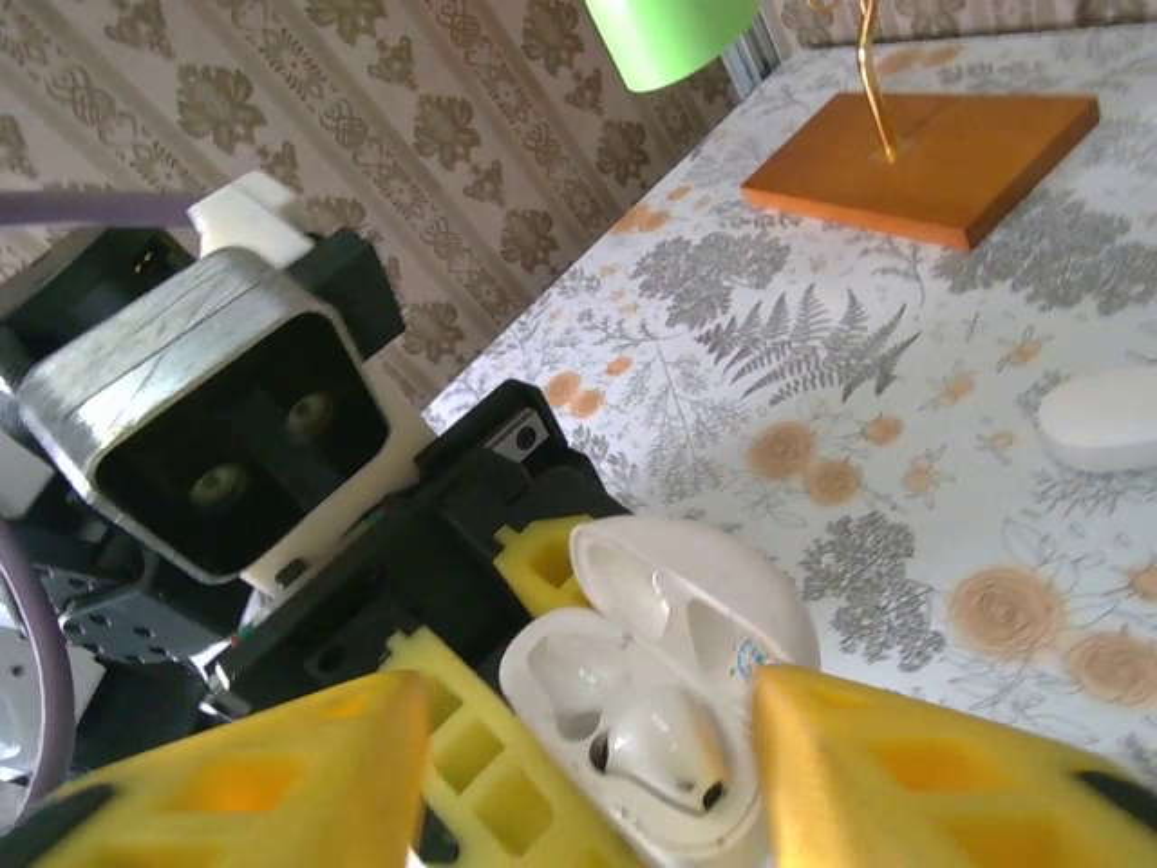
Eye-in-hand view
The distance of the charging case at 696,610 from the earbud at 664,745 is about 2 centimetres.
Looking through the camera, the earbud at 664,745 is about 10 centimetres away.
